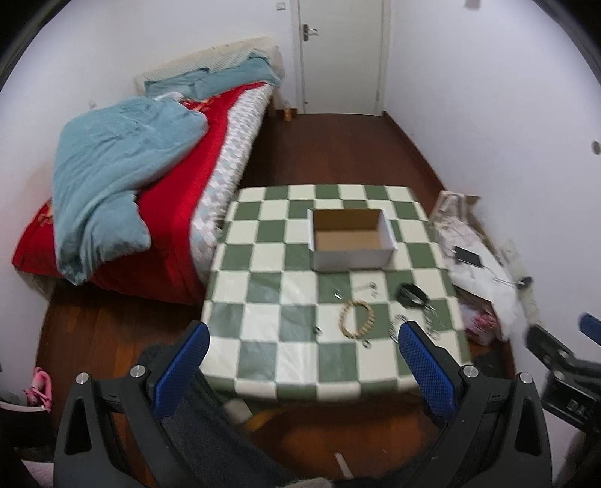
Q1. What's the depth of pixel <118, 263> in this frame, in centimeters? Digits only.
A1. 59.7

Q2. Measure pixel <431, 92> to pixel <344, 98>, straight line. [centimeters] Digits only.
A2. 111.6

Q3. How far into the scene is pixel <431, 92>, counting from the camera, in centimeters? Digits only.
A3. 112.2

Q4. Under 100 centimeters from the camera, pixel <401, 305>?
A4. Yes.

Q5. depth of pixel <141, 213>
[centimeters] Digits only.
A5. 56.9

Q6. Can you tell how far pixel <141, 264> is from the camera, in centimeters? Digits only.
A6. 60.8

